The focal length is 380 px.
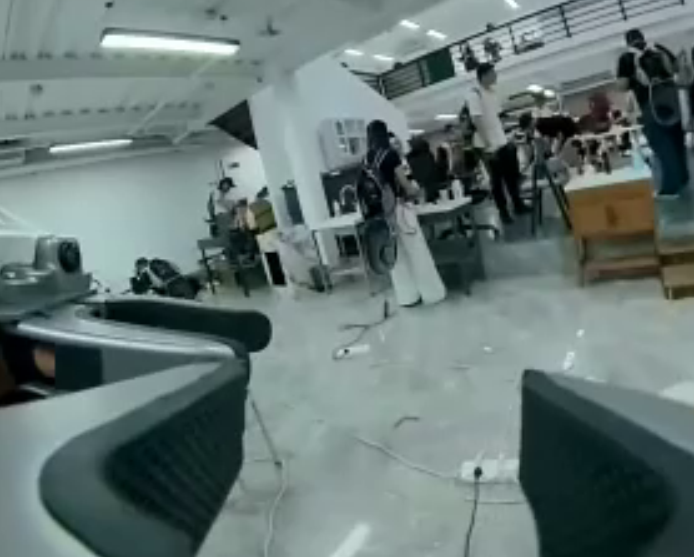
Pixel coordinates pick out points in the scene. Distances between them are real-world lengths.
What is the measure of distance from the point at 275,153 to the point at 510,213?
9.795 ft

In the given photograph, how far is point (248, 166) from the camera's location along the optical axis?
220.61 inches

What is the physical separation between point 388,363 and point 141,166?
4.820 m

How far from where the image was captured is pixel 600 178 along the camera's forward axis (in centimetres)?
225.5

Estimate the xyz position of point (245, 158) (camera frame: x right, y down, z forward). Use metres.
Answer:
(-1.628, -1.846, 5.649)

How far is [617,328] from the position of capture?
1876 mm

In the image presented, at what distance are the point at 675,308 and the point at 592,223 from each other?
0.805 m

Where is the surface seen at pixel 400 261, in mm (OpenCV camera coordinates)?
(454, -142, 3186)

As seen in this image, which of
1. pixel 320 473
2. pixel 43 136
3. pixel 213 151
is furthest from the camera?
pixel 213 151

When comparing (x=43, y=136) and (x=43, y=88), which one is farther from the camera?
(x=43, y=136)

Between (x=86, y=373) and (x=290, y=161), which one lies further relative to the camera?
(x=290, y=161)

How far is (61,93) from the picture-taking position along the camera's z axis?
332.0 centimetres

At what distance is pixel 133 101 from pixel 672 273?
19.351 feet

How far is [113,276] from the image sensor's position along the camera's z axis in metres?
5.113

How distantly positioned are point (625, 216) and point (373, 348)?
1971 mm

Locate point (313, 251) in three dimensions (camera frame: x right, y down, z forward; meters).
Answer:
(-0.388, -0.308, 4.315)

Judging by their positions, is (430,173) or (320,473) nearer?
(320,473)

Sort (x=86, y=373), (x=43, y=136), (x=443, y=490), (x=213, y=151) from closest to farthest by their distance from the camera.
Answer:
(x=86, y=373) < (x=443, y=490) < (x=43, y=136) < (x=213, y=151)

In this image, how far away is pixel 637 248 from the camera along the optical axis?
2.404 metres

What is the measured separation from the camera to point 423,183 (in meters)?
3.448

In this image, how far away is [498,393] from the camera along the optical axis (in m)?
1.791

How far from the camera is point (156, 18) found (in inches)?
96.44

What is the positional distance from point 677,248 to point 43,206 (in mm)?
7024
